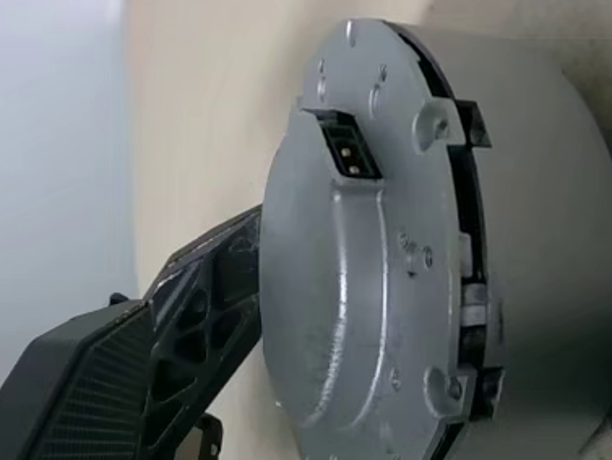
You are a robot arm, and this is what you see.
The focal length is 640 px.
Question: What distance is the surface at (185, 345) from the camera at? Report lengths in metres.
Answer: roughly 0.149 m

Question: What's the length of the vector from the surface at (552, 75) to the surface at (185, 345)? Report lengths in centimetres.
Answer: roughly 9.9 cm

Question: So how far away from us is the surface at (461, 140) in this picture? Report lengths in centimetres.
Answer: roughly 7.6 cm

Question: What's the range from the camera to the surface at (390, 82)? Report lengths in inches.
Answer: roughly 3.4 in

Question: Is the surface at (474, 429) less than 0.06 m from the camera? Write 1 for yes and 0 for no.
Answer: 0

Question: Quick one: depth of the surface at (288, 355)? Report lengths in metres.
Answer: roughly 0.118 m

